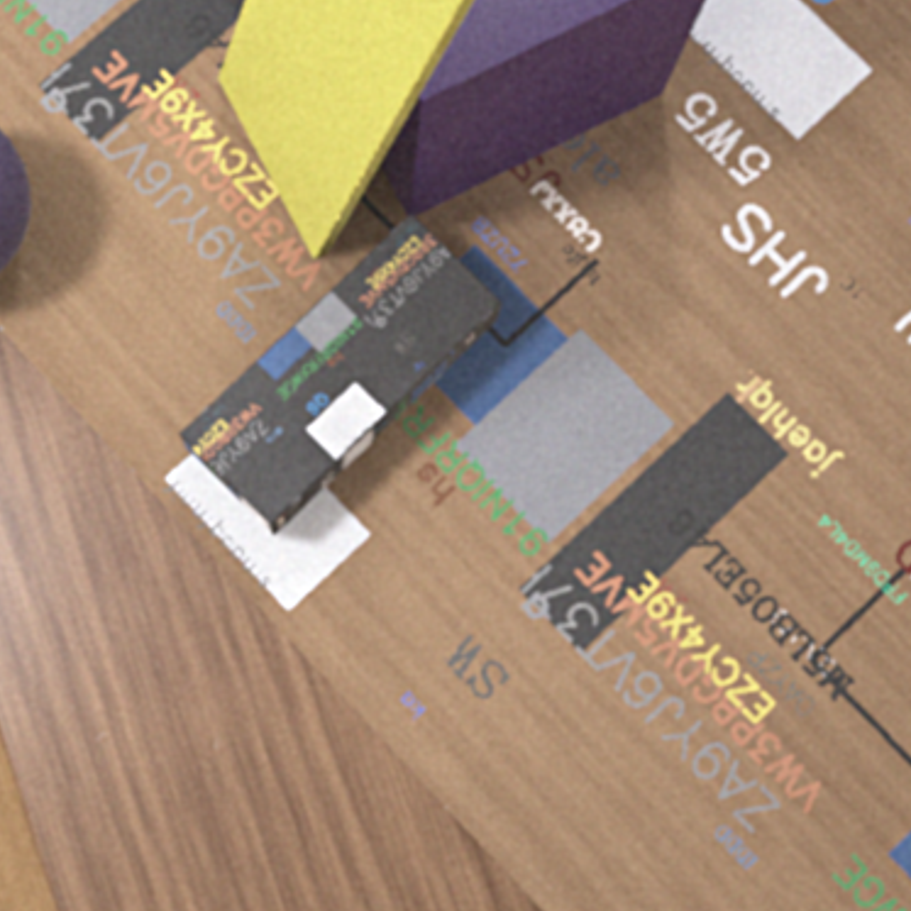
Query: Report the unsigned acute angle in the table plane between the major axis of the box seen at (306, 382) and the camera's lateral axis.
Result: 45 degrees
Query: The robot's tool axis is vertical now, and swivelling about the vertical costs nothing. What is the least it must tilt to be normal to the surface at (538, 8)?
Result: 0 degrees
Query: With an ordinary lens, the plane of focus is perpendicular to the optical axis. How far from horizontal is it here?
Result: 12 degrees
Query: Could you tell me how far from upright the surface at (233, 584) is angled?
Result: 84 degrees
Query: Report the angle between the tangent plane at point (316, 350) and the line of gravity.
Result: 90 degrees
